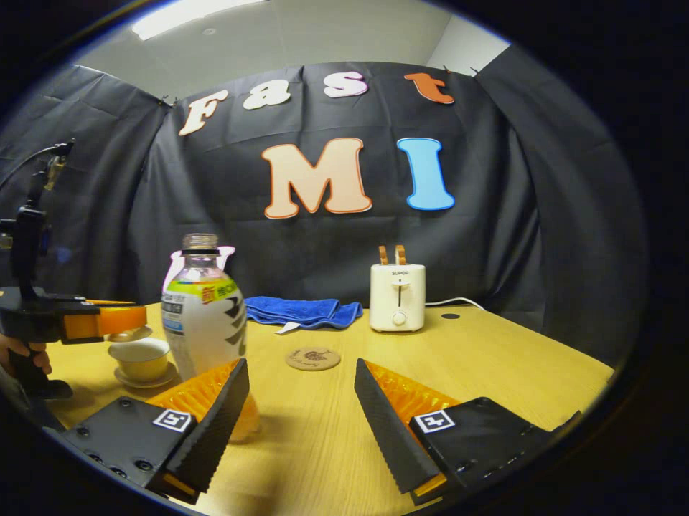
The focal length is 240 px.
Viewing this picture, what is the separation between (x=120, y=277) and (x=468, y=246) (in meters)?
1.441

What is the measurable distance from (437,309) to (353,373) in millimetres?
514

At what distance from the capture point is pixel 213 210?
84.1 centimetres

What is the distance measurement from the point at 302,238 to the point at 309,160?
0.330m

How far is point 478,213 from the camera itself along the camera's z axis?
740 millimetres

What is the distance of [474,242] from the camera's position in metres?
0.753

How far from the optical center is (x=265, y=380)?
0.920 ft

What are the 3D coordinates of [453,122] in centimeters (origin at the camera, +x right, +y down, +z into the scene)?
(49.0, -63.3, 72.3)

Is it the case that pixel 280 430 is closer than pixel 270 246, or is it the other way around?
pixel 280 430

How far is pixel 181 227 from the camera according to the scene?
33.26 inches

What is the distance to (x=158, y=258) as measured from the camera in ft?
2.600

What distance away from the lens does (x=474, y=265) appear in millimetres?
761

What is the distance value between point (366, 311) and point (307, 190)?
50.9cm

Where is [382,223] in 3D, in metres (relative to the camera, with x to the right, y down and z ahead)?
(0.133, -0.136, 0.780)

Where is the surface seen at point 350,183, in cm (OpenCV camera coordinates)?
(2.8, -29.5, 76.2)

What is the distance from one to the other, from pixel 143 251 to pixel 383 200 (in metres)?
1.061

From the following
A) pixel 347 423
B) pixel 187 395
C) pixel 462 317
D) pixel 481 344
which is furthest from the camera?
pixel 462 317

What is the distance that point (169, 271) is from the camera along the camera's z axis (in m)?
0.778

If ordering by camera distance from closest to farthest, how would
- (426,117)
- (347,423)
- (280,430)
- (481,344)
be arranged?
(280,430) < (347,423) < (481,344) < (426,117)

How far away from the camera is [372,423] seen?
9.3 centimetres

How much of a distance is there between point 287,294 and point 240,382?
2.474 ft

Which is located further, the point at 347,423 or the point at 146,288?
the point at 146,288

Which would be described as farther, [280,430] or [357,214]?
[357,214]
